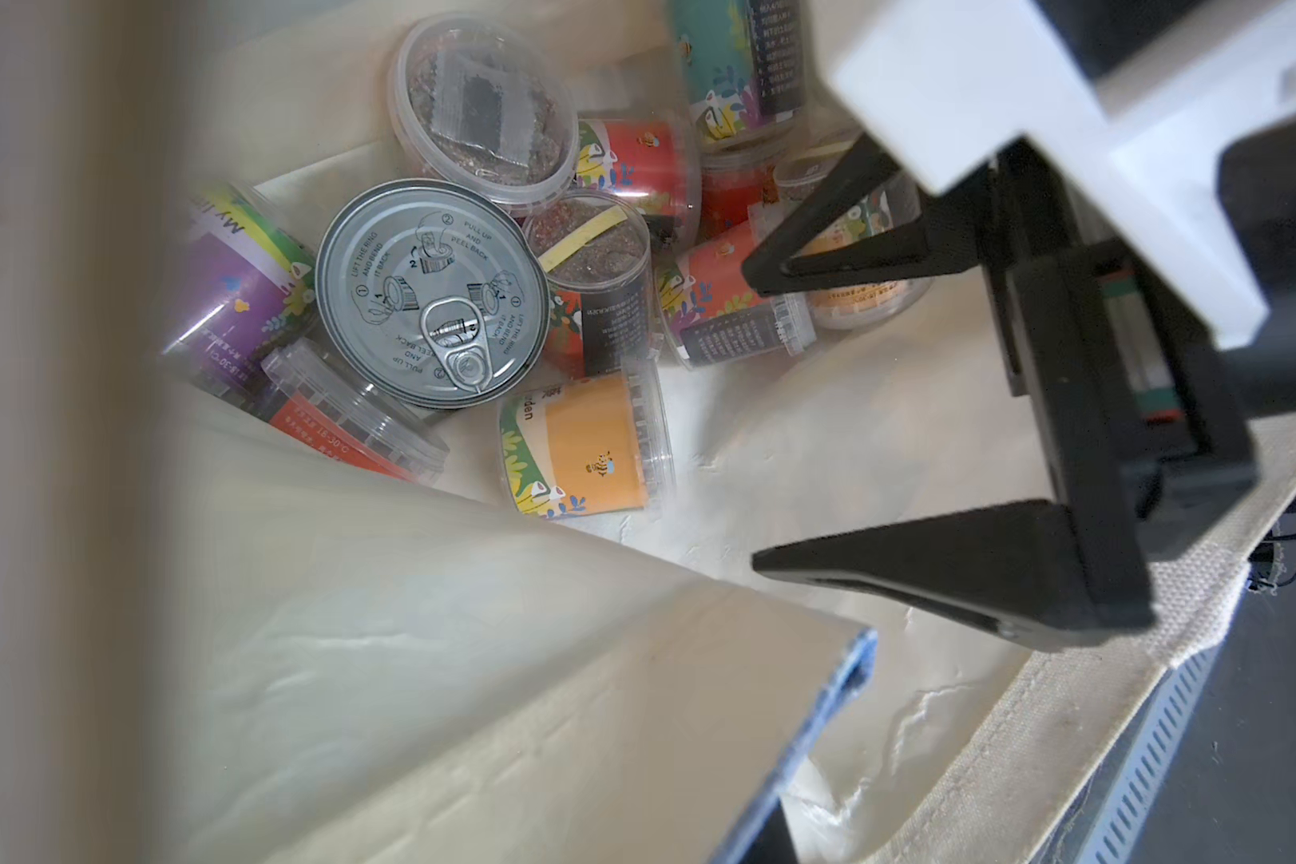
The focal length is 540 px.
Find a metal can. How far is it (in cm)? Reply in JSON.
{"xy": [430, 281], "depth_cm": 19.4}
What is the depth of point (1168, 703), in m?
0.405
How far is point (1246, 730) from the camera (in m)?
0.438
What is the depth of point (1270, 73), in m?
0.062
